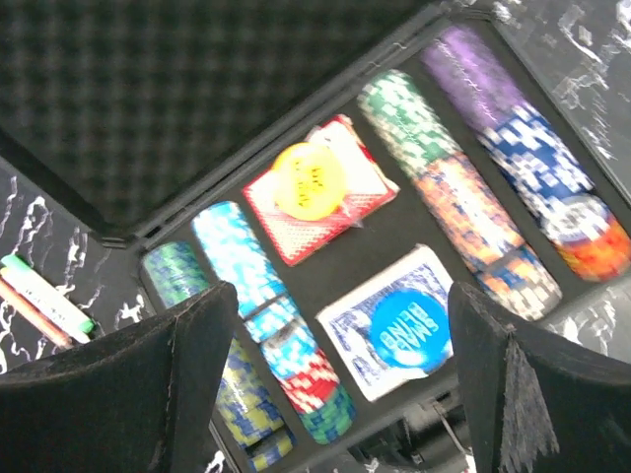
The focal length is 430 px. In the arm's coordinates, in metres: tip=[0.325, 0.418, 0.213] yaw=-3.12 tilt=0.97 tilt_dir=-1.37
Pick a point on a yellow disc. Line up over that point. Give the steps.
Yellow disc: at (308, 167)
Spot straight below the gripper: (402, 282)
Offset right in the image ≈ -0.058 m
Offset up in the image ≈ 0.076 m
Image right, in the arm's axes = (cos(yaw), sin(yaw)) = (cos(-3.12), sin(-3.12)) = (-1.000, -0.022)
Image up, in the arm's axes = (-sin(yaw), cos(yaw)) = (0.022, -1.000)
Move = offset right × image right + offset up × image up = -0.058 × (-1.000, -0.022) + 0.076 × (0.022, -1.000) = (0.060, -0.075) m
Target = tip + move = (0.325, 0.418) + (0.060, -0.075) = (0.385, 0.343) m
Length of the move = √(0.060² + (-0.075)²) = 0.096 m
Lined up to begin with (within 0.02 m)? 0.096 ≥ 0.02, so no
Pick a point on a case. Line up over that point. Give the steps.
Case: at (139, 102)
Spot straight below the gripper: (402, 282)
Offset right in the image ≈ -0.183 m
Offset up in the image ≈ 0.130 m
Image right, in the arm's axes = (cos(yaw), sin(yaw)) = (cos(-3.12), sin(-3.12)) = (-1.000, -0.022)
Image up, in the arm's axes = (-sin(yaw), cos(yaw)) = (0.022, -1.000)
Move = offset right × image right + offset up × image up = -0.183 × (-1.000, -0.022) + 0.130 × (0.022, -1.000) = (0.186, -0.126) m
Target = tip + move = (0.325, 0.418) + (0.186, -0.126) = (0.511, 0.292) m
Length of the move = √(0.186² + (-0.126)²) = 0.225 m
Lined up to begin with (within 0.02 m)? 0.225 ≥ 0.02, so no
